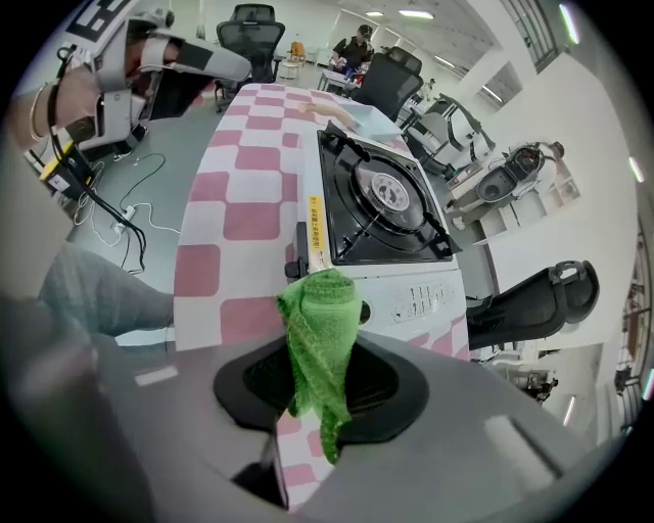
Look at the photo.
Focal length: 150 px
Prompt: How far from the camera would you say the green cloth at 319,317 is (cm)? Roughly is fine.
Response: around 7 centimetres

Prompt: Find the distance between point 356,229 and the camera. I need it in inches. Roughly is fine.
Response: around 6 inches

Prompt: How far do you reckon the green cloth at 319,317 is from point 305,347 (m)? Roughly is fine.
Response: around 0.02 metres

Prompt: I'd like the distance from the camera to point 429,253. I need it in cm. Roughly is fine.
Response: around 19 centimetres

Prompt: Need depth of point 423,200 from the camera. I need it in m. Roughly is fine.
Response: around 0.22 metres

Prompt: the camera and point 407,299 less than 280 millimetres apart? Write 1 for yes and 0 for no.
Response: 1

